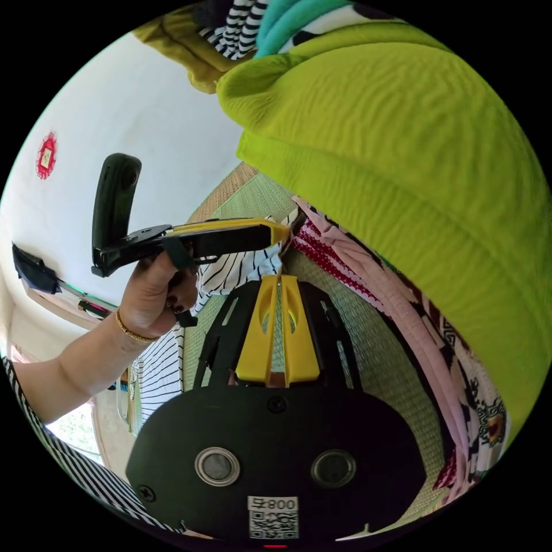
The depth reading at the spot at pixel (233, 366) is 6 centimeters.
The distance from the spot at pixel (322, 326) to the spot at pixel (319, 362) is 2 centimeters.
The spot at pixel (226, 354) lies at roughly 7 centimeters from the camera.
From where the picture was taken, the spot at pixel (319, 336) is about 7 centimeters away.
